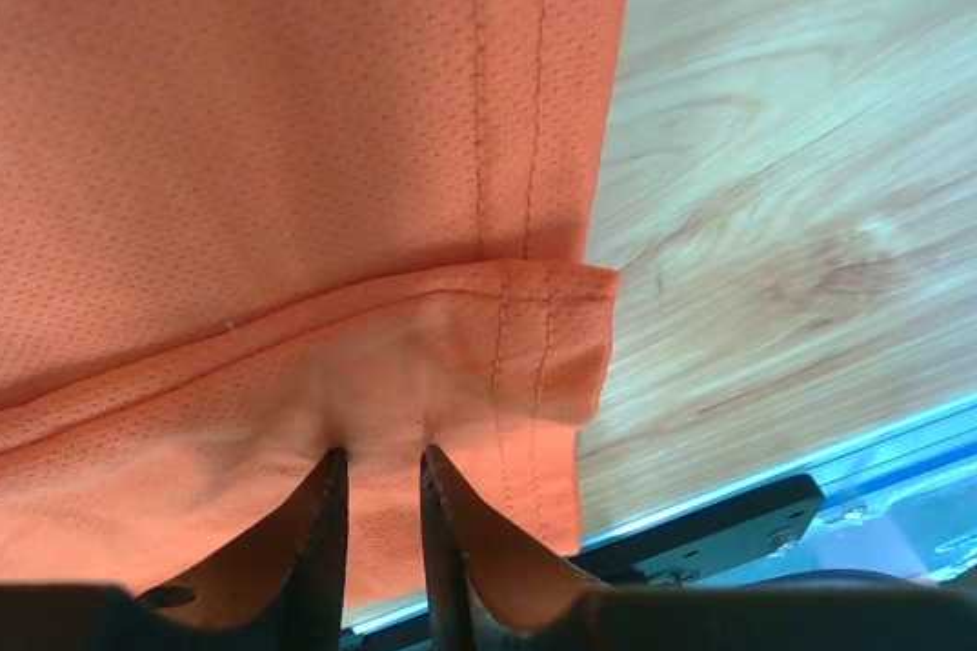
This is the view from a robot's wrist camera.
If you want to line up with the orange cloth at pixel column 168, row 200, is it a left or a right move?
I'd say left.
